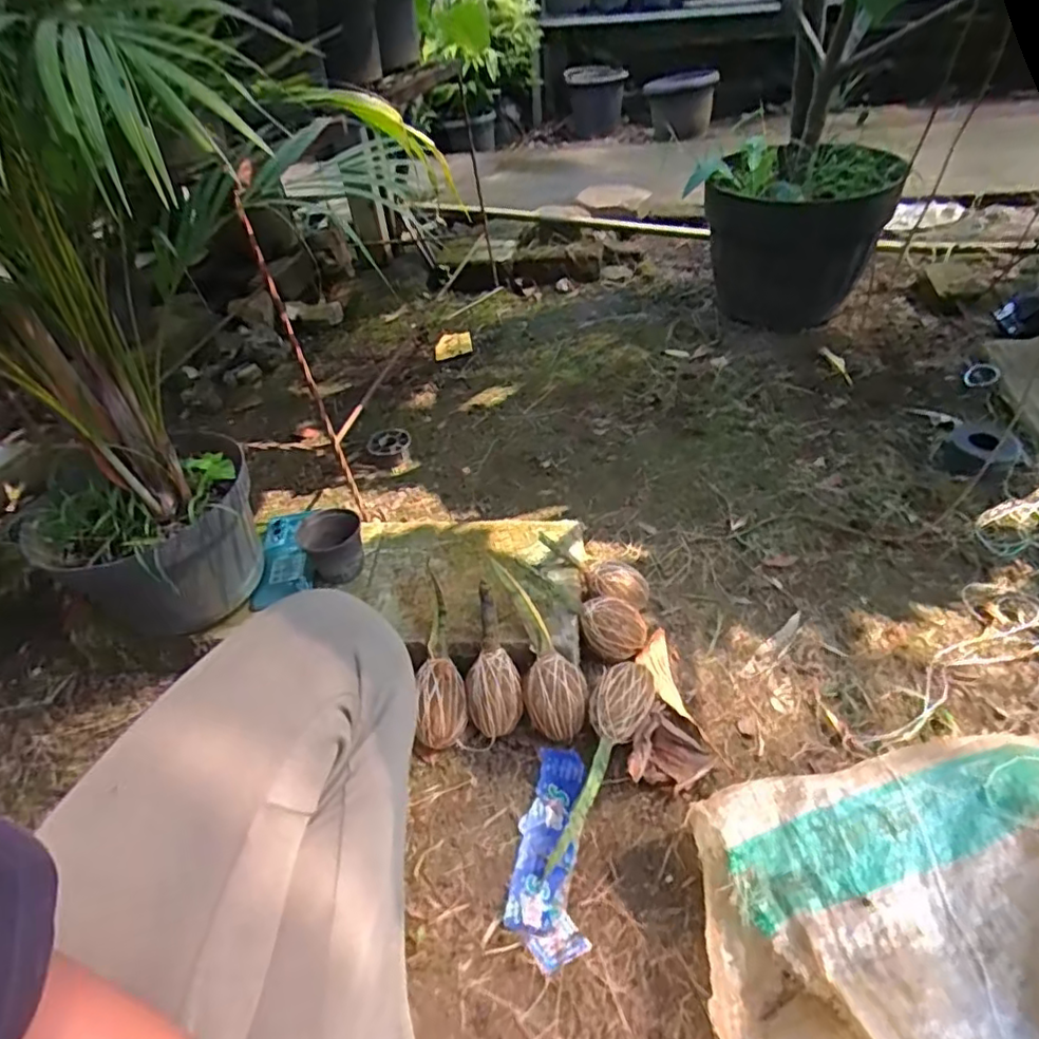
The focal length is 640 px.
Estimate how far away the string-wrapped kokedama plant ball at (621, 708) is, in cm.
66.0
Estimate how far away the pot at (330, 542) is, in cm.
77.5
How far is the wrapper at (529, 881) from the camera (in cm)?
58.0
